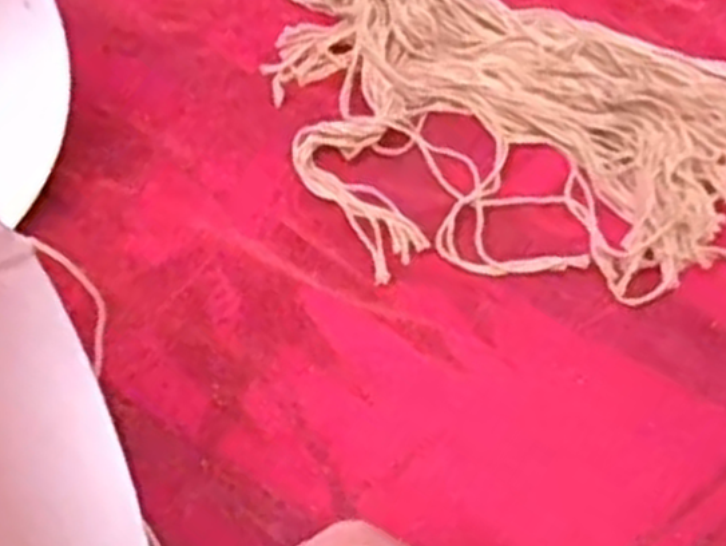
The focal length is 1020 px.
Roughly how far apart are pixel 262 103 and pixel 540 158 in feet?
0.475

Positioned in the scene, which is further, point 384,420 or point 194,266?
point 194,266

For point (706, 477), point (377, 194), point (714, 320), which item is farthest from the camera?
point (377, 194)

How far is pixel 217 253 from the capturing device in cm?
45.5

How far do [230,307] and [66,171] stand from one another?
117 mm

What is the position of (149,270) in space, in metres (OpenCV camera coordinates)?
(-0.094, 0.000, 0.453)

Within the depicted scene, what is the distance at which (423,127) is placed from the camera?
1.629 feet

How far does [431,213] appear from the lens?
0.457m

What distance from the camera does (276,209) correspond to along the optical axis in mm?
473

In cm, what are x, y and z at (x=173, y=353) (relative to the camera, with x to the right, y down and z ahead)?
(-7.7, 3.3, 41.5)

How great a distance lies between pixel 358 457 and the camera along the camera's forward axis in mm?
382

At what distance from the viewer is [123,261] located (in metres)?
0.456

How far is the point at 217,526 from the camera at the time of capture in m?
0.364

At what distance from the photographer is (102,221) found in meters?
0.472

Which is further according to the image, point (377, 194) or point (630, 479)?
point (377, 194)

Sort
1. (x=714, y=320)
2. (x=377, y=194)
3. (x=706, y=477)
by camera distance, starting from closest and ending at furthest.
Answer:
(x=706, y=477)
(x=714, y=320)
(x=377, y=194)

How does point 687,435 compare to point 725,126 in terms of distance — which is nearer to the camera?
point 687,435

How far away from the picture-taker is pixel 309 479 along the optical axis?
376mm

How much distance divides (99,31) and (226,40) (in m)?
0.072

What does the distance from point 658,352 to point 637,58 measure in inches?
6.97

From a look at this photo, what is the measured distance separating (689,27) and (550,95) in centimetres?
12.0

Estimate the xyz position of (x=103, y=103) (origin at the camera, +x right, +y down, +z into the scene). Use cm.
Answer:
(-13.1, -8.5, 53.0)

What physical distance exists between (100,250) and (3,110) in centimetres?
17.4
